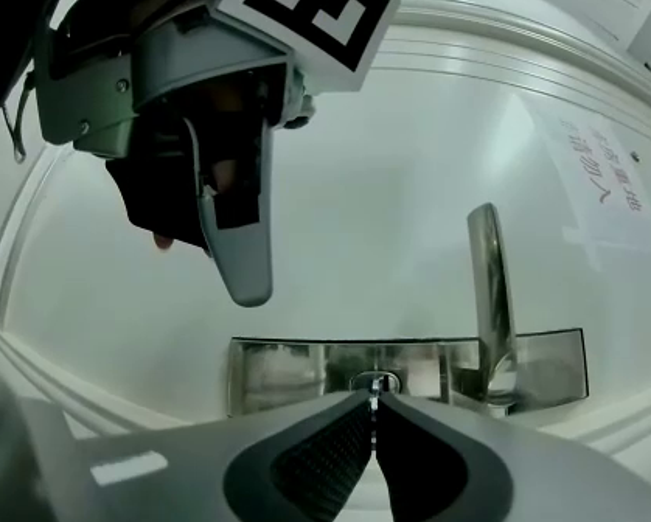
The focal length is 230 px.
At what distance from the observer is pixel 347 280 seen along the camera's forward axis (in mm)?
214

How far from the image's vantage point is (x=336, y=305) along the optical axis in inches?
8.17

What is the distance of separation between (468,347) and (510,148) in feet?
0.880

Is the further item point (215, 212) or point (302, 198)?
point (302, 198)

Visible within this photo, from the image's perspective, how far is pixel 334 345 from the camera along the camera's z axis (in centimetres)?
19.1

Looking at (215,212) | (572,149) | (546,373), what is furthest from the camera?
(572,149)

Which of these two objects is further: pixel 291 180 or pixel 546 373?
pixel 291 180

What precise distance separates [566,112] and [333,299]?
520 mm

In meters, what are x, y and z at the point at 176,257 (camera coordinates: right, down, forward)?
(-0.175, -0.006, 0.267)

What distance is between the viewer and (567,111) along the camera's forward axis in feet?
0.804

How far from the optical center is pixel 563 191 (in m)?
0.195

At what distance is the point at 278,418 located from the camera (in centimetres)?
7.3

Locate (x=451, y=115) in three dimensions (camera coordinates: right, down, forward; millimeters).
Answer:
(165, -210, 270)

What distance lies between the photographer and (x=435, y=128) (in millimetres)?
264

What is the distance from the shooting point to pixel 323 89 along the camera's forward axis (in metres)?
0.116

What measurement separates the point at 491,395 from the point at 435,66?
501mm

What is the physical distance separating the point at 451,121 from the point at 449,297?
0.247 meters

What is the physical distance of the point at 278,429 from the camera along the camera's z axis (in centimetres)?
6.5

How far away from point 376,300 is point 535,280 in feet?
0.537

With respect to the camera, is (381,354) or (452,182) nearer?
(381,354)

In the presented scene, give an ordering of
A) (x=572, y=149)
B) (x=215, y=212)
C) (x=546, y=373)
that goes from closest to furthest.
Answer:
(x=215, y=212)
(x=546, y=373)
(x=572, y=149)

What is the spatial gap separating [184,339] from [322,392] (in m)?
0.154

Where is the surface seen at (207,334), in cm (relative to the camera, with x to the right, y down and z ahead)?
(-11.8, 7.0, 22.4)
